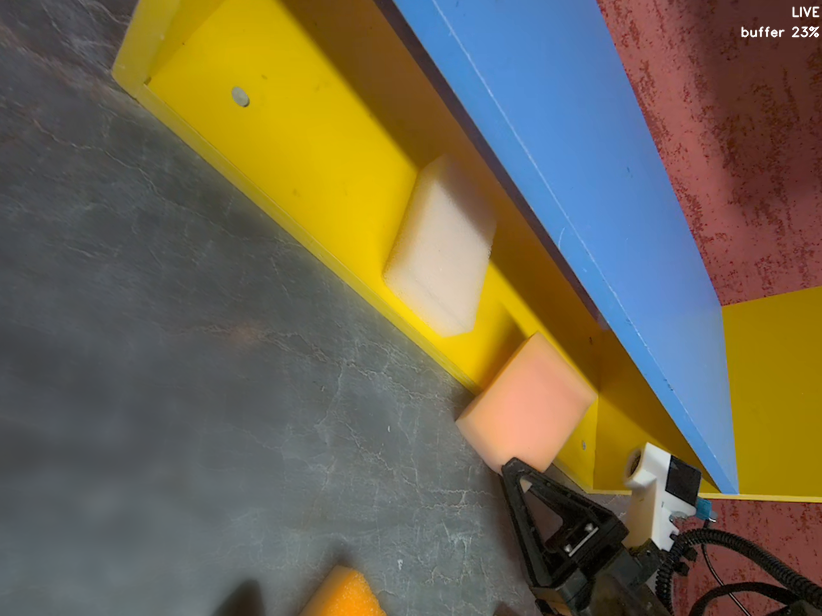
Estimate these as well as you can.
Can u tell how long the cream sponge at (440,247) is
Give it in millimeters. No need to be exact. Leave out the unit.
122
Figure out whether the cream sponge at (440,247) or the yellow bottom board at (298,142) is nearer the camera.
yellow bottom board
